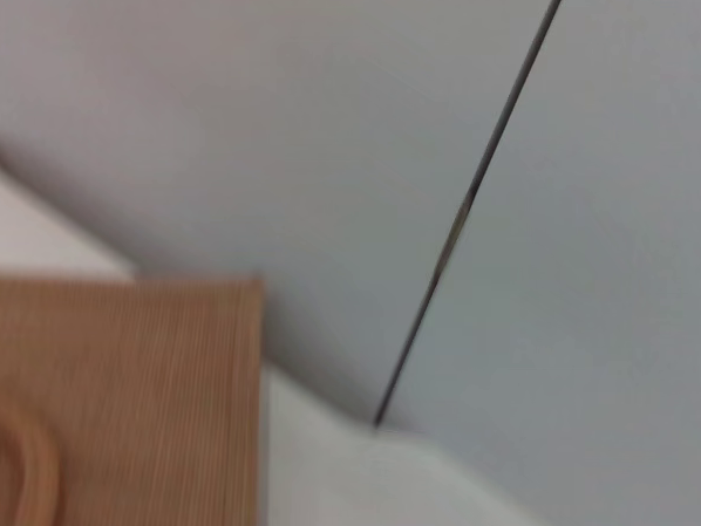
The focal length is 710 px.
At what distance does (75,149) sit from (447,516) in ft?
1.111

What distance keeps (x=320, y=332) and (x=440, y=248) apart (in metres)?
0.114

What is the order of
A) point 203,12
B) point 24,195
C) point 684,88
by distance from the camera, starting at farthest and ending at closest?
point 24,195, point 203,12, point 684,88

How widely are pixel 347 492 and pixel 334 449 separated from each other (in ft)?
0.095

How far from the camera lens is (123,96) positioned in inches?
17.49

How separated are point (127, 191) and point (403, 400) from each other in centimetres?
23.1

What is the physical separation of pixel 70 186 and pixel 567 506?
0.392 metres

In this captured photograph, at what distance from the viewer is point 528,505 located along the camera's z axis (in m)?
0.420

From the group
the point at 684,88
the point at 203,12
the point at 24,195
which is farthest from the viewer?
the point at 24,195

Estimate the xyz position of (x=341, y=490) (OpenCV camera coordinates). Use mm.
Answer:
(-5, 126, 394)

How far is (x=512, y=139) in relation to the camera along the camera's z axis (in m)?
0.322

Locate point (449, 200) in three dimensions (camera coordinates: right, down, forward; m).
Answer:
(0.050, -0.032, 0.360)

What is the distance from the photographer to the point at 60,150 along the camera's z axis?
50.1 centimetres

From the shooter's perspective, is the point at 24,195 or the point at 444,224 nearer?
the point at 444,224

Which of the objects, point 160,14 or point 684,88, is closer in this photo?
point 684,88

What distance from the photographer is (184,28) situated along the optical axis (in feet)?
1.297

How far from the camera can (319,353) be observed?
1.509 feet

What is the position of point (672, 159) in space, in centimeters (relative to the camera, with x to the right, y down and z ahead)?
(13.3, -4.3, 29.2)

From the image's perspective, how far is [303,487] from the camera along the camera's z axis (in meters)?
0.390

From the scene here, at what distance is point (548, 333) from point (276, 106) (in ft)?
0.618

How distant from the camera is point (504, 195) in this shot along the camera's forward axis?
0.339 m

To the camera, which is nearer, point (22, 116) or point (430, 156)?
point (430, 156)

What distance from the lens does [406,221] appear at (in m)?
0.379
